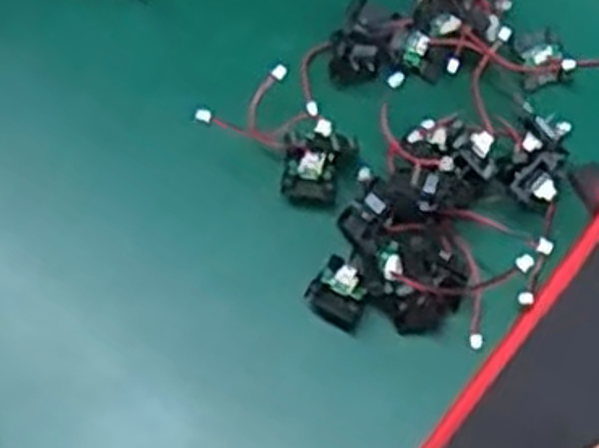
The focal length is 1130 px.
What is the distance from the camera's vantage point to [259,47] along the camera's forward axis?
1.514 feet

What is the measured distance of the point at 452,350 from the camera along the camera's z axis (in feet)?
1.330

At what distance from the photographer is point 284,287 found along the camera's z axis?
1.397 feet

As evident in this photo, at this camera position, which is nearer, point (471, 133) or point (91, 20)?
point (471, 133)

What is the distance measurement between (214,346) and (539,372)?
118mm

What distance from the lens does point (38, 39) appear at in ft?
1.527

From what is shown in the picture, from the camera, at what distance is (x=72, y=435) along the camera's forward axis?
1.305 feet

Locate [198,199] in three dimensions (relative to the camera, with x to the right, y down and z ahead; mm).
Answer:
(-39, -10, 440)

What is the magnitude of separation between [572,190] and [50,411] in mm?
205

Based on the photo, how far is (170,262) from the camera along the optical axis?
43.2 cm

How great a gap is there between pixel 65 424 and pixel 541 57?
8.85 inches

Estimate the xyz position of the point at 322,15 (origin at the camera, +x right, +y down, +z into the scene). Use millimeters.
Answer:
(10, -86, 463)

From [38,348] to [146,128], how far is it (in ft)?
0.310

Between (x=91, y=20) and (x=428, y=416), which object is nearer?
(x=428, y=416)

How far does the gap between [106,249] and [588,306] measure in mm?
181

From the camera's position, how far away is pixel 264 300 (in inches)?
16.66

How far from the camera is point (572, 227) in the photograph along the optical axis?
41.7cm

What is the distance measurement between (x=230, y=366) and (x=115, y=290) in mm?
53

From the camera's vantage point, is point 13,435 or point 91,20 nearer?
point 13,435

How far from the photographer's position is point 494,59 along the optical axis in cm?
43.5

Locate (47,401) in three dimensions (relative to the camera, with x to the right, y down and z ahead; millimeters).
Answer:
(-87, 61, 405)
